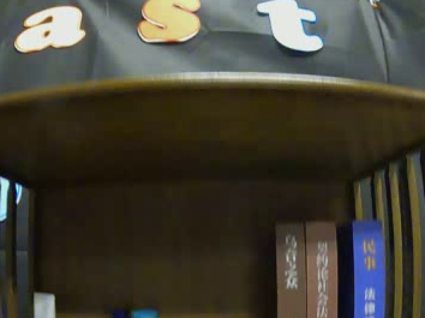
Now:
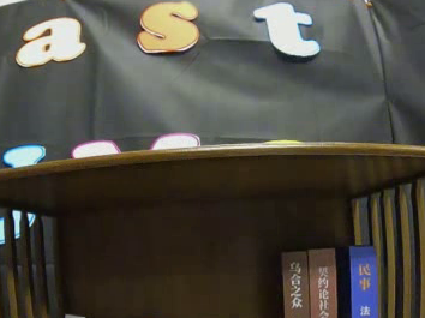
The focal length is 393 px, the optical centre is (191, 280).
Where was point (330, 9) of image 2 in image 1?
[335, 8]
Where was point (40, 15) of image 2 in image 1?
[42, 3]
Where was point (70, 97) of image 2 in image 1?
[65, 82]
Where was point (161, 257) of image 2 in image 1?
[143, 236]
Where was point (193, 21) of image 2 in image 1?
[195, 12]
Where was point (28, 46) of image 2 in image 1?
[28, 32]
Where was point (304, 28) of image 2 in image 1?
[307, 24]
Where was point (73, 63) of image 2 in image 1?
[71, 49]
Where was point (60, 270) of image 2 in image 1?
[33, 246]
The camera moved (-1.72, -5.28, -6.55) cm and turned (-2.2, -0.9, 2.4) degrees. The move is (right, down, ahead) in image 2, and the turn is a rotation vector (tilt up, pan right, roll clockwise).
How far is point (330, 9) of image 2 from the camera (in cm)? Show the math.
Same point in image 1: (335, 8)
Lens distortion: too large to triangulate
Estimated depth ≈ 99.8 cm
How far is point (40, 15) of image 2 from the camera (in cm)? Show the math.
Same point in image 1: (42, 3)
Lens distortion: too large to triangulate
Estimated depth ≈ 96.4 cm
